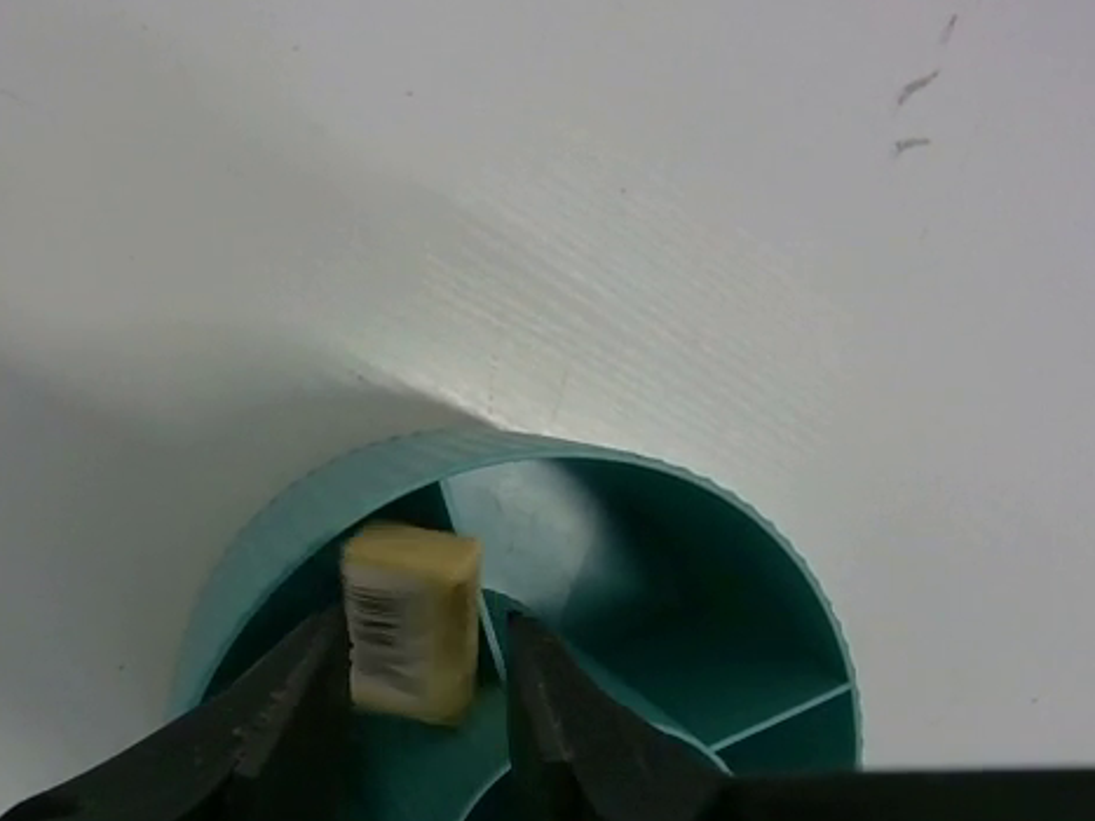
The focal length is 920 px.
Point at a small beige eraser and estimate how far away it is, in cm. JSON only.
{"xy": [411, 625], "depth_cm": 15.8}
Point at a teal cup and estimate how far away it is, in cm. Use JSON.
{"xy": [739, 545], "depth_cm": 20.3}
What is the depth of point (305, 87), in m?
0.238
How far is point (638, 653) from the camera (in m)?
0.244
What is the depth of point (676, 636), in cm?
24.0
